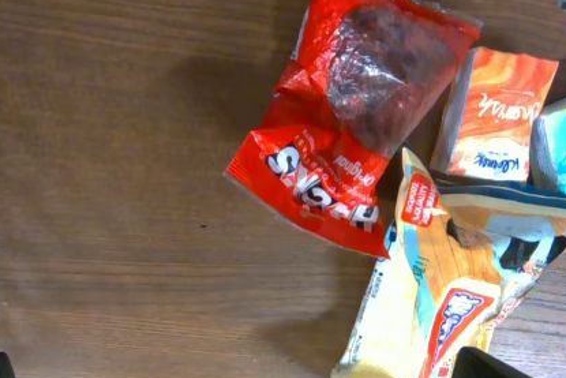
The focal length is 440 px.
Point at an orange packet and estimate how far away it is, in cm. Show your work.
Pixel: (503, 79)
Opposite edges: (477, 176), (510, 54)
Size in pixels = sqrt((510 - 477)^2 + (176 - 54)^2) = 126 px
Actual size: about 7.1 cm
Distance = focal length * actual size / size in pixels = 440 * 7.1 / 126 = 24.8 cm
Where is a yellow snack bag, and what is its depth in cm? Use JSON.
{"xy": [479, 231], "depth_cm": 24.1}
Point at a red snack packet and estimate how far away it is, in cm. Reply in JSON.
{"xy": [382, 47], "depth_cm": 24.1}
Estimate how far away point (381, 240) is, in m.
0.27
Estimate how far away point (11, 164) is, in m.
0.28
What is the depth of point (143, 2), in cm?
26.9
